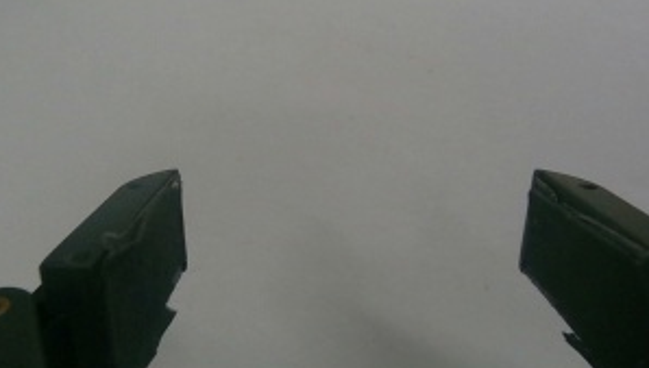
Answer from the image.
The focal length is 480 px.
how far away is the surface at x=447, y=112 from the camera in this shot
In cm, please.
The depth is 19.0 centimeters.
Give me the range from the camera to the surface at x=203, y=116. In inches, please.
The surface at x=203, y=116 sits about 7.0 inches away.
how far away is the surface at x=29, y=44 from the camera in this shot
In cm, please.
It's about 19.1 centimeters away.
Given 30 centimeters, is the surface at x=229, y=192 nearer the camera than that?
Yep
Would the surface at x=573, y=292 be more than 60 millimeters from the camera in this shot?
Yep
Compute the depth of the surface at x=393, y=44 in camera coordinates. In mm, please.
211 millimeters.
